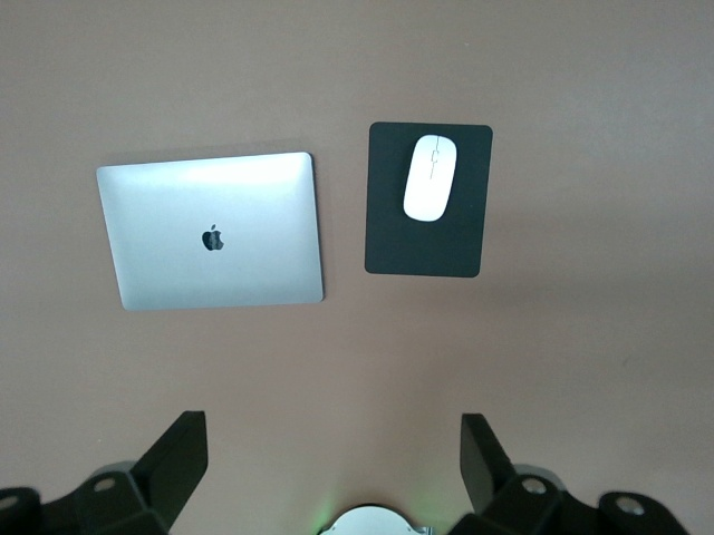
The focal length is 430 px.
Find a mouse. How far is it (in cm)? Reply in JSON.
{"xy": [430, 178], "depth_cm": 56.6}
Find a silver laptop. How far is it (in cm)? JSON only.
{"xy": [209, 233], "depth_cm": 61.4}
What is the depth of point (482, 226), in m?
0.605
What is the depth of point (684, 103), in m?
0.557
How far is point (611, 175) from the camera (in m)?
0.582
